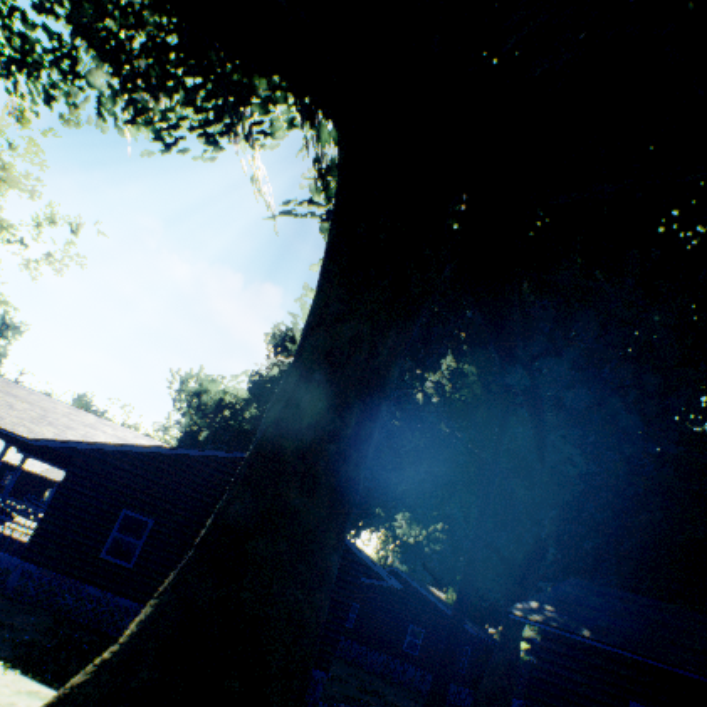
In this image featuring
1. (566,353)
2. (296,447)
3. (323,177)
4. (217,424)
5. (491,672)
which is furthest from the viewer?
(217,424)

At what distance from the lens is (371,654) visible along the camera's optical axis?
104ft

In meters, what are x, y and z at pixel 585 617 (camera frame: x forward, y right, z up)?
(12.62, 5.72, -6.52)

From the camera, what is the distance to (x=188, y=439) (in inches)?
1536

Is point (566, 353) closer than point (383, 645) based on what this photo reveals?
Yes

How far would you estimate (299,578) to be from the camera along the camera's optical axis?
25.9ft

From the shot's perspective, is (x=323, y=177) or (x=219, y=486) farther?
(x=323, y=177)

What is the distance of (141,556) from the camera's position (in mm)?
16044

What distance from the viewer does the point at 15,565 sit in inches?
598

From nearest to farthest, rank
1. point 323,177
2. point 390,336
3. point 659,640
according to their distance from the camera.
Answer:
point 390,336
point 659,640
point 323,177

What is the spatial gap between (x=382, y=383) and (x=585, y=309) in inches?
357

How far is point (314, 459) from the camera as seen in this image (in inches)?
340

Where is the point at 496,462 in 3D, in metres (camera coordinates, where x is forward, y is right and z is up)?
(19.53, 5.25, -4.11)

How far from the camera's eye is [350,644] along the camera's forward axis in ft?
107

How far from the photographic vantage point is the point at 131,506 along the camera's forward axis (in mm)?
16524

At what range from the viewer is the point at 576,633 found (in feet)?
36.7

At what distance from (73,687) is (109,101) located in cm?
2063

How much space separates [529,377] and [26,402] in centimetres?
1800

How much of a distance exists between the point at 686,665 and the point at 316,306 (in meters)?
10.2

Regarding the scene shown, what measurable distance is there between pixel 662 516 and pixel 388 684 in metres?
18.4

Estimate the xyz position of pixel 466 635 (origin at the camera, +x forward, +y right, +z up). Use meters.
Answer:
(32.24, 7.19, -18.01)

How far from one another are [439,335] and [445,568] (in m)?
23.2
